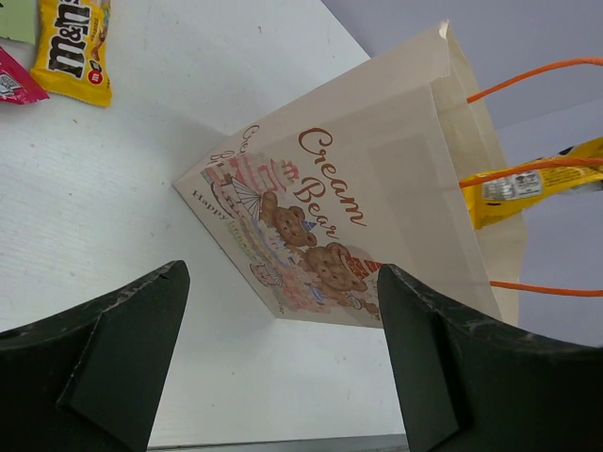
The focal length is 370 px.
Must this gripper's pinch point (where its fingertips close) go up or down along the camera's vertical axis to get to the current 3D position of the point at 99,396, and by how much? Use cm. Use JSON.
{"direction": "down", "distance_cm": 2.2}

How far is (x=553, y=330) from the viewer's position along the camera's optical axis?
2.304 ft

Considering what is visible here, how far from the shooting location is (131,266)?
34.6 cm

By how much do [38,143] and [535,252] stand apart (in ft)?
2.824

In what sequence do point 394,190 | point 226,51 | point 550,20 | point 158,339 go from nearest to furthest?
1. point 158,339
2. point 394,190
3. point 226,51
4. point 550,20

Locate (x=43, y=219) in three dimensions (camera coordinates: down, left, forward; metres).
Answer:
(-0.008, 0.206, 0.300)

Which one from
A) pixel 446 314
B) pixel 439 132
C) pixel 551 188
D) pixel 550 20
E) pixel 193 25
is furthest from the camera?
pixel 550 20

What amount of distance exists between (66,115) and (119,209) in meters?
0.093

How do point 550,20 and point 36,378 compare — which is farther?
point 550,20

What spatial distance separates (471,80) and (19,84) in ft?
1.220

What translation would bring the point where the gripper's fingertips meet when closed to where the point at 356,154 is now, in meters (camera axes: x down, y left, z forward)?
(-0.066, -0.047, 0.096)

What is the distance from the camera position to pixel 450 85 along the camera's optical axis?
1.071 ft

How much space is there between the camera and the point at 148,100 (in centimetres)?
38.4

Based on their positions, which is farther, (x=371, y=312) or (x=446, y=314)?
(x=371, y=312)

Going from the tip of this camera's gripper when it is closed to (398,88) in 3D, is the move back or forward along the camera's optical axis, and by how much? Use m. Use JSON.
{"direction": "forward", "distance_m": 0.065}

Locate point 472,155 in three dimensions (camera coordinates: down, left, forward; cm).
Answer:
(-6.7, -16.2, 33.4)

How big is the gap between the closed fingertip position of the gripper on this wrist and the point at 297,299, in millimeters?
260

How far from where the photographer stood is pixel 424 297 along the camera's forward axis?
0.104 metres

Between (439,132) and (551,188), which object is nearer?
(439,132)

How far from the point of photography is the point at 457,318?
87 mm

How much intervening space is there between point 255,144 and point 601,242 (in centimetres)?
73.9

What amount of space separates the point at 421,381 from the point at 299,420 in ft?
1.373

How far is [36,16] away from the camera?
0.317 meters

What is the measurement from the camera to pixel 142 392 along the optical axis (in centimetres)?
10.8

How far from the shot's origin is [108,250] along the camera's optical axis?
333 millimetres

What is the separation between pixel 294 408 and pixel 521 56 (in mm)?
767

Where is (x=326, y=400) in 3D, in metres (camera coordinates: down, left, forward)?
(0.234, -0.044, 0.503)
